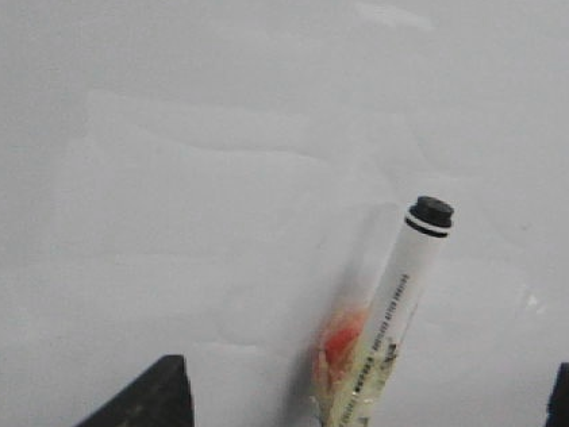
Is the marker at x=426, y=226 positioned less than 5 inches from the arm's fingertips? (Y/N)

Y

